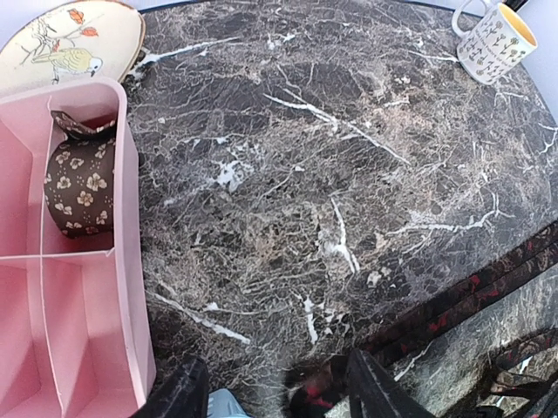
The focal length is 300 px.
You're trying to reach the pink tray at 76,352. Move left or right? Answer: Left
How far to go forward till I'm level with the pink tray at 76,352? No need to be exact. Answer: 5 centimetres
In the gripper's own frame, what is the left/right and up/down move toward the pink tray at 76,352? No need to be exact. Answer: 15 centimetres to the left / 8 centimetres down
